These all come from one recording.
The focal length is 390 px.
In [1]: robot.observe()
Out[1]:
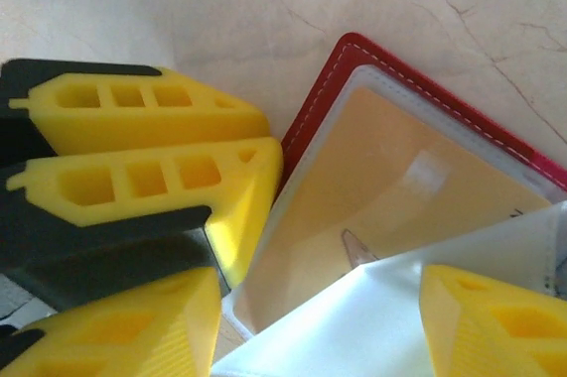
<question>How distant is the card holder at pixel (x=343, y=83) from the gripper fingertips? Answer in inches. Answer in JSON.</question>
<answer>{"estimate_in": 2.2}</answer>
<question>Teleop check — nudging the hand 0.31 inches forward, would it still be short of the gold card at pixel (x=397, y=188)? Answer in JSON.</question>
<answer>{"estimate": true}</answer>
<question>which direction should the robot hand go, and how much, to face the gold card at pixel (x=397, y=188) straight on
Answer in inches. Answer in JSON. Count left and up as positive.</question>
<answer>{"left_in": -0.8, "up_in": 0.6}</answer>
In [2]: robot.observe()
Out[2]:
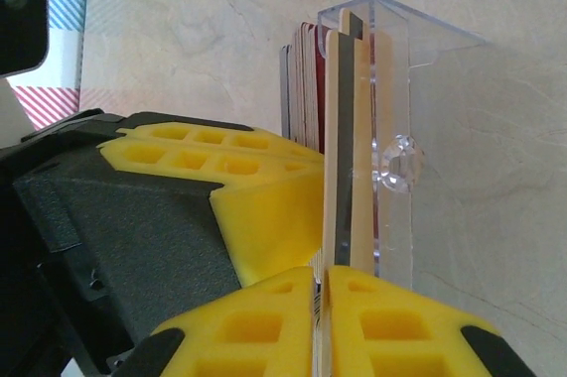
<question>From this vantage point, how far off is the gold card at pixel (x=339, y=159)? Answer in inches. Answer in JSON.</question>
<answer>{"estimate_in": 3.6}</answer>
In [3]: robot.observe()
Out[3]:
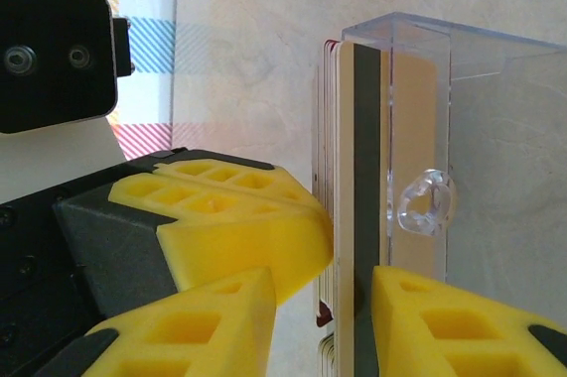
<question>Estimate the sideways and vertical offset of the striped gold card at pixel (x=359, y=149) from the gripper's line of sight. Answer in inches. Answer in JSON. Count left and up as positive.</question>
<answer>{"left_in": -0.4, "up_in": 1.2}</answer>
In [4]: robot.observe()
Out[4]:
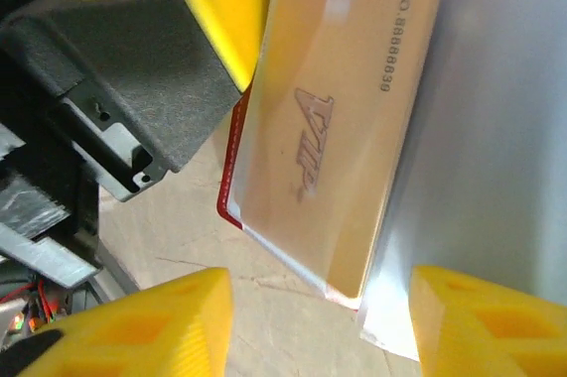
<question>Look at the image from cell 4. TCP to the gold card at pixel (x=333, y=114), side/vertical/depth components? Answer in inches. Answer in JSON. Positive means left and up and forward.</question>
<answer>{"left_in": -0.2, "up_in": 1.2, "forward_in": 1.3}</answer>
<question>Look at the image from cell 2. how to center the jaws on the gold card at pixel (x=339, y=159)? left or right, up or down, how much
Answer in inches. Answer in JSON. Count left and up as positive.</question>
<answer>{"left_in": -0.2, "up_in": 1.1}</answer>
